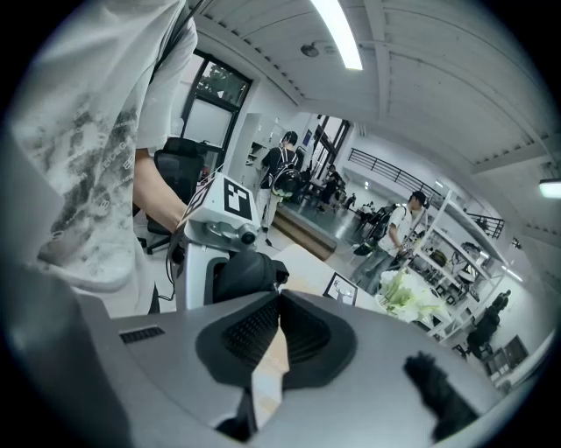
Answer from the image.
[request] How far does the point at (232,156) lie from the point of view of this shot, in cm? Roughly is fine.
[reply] I'd say 216 cm.
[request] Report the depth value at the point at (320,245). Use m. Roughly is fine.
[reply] Approximately 2.45 m.
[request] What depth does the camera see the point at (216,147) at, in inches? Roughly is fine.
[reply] I'd estimate 82 in.
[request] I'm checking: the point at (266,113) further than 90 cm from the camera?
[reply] yes
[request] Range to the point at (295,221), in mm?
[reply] 2676 mm or so.
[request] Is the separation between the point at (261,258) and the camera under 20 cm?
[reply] yes
